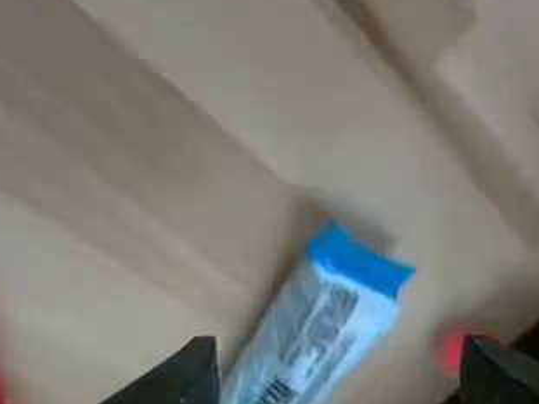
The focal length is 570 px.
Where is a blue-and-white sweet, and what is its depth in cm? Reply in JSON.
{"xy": [297, 359], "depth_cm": 15.8}
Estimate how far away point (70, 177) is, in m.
0.131
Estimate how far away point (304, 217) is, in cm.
15.0
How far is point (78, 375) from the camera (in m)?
0.161
